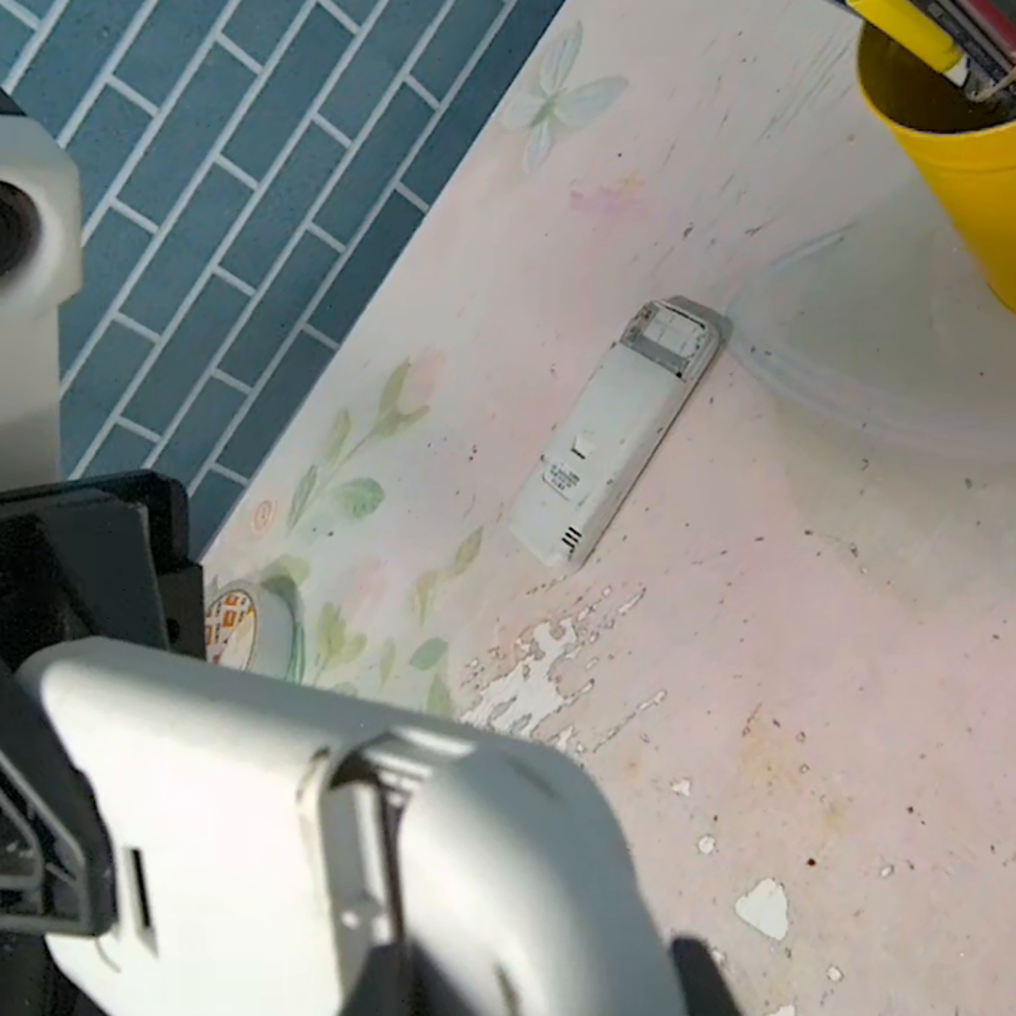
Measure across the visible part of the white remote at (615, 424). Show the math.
Physical span ≈ 14.2 cm
Edges: (534, 554), (693, 302)
Apparent span = sqrt((693 - 534)^2 + (554 - 302)^2) = 298 px
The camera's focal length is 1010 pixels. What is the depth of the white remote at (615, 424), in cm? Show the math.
Distance = focal length * physical span / apparent span = 1010 * 14.2 / 298 = 48.1 cm
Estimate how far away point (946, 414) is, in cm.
39.4
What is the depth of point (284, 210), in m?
0.75
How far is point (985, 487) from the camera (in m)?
0.37
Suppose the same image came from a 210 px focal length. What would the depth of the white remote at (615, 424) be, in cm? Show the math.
Distance = focal length * physical span / apparent span = 210 * 14.2 / 298 = 10.0 cm
